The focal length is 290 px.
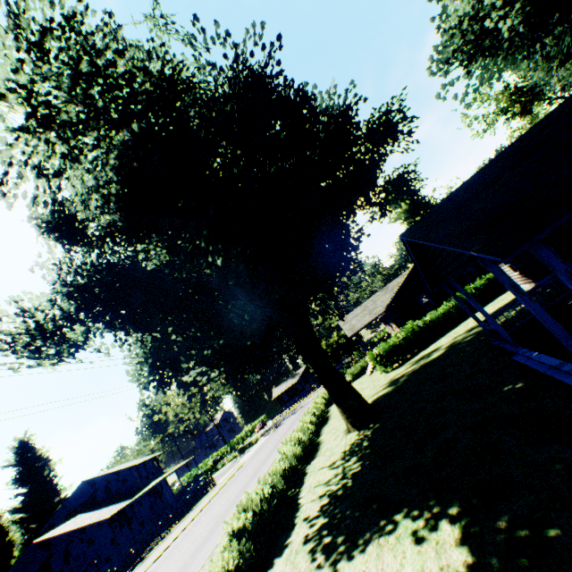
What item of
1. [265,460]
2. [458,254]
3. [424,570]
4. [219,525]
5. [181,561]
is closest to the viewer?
[424,570]

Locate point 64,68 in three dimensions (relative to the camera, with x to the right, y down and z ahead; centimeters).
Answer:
(-895, -881, 1158)

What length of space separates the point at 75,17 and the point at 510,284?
16.5m

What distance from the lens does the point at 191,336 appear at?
10.1 m

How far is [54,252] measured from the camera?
12.4m

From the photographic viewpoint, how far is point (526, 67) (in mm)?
19375

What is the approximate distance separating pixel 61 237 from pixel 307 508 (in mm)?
13395

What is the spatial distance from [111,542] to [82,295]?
31520 mm

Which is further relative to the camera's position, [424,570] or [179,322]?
[179,322]

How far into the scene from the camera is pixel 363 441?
13406 mm

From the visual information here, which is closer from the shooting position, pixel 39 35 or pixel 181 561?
pixel 39 35

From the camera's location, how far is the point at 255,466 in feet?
90.4

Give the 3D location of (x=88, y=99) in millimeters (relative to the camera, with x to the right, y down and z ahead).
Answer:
(-6149, -5788, 8883)

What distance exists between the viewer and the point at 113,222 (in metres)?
10.2

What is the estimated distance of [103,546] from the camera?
27750 mm

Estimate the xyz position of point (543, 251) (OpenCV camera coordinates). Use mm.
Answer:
(4163, -556, 4617)

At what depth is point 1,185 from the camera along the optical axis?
859 centimetres

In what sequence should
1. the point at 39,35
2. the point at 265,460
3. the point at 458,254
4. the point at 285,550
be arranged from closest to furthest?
the point at 458,254, the point at 285,550, the point at 39,35, the point at 265,460

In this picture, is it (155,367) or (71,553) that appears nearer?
(155,367)

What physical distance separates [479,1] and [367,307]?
24.6m

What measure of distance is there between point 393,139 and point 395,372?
57.2ft

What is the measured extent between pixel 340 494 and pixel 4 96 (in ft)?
53.4

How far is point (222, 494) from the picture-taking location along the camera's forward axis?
25.7 meters
